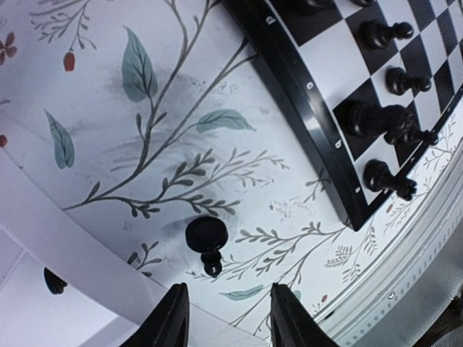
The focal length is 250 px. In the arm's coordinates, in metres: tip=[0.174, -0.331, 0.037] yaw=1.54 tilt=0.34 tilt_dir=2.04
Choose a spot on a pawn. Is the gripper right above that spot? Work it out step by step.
Pawn: at (206, 233)
Where the gripper would land: (214, 258)
Error right in the picture ~ -0.003 m
Error up in the picture ~ 0.016 m
Picture right, in the arm's axes = (cos(yaw), sin(yaw)) = (cos(1.54), sin(1.54)) = (0.031, 1.000)
Picture up, in the arm's axes = (-sin(yaw), cos(yaw)) = (-1.000, 0.031)
Move = error right * picture right + error up * picture up = -0.003 * (0.031, 1.000) + 0.016 * (-1.000, 0.031) = (-0.016, -0.003) m
New position = tip + move = (0.174, -0.331) + (-0.016, -0.003) = (0.158, -0.334) m
Length of the move = sqrt((-0.016)**2 + (-0.003)**2) = 0.016 m
Lined up (within 0.02 m)? 0.016 < 0.02, so yes
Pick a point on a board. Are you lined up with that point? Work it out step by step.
Board: at (315, 53)
Where the gripper would land: (214, 258)
Error right in the picture ~ 0.043 m
Error up in the picture ~ 0.096 m
Picture right, in the arm's axes = (cos(yaw), sin(yaw)) = (cos(1.54), sin(1.54)) = (0.031, 1.000)
Picture up, in the arm's axes = (-sin(yaw), cos(yaw)) = (-1.000, 0.031)
Move = error right * picture right + error up * picture up = 0.043 * (0.031, 1.000) + 0.096 * (-1.000, 0.031) = (-0.095, 0.046) m
New position = tip + move = (0.174, -0.331) + (-0.095, 0.046) = (0.079, -0.285) m
Length of the move = sqrt((-0.095)**2 + 0.046**2) = 0.106 m
Lined up (within 0.02 m)? 0.106 >= 0.02, so no
